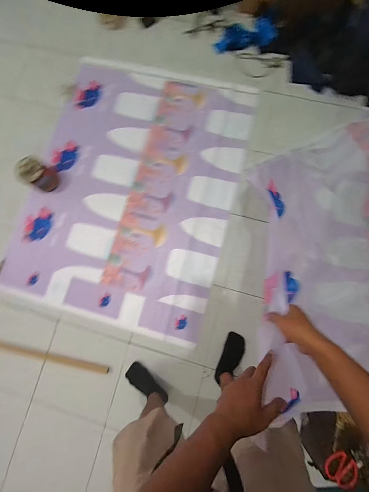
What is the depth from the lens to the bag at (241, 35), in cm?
136.7
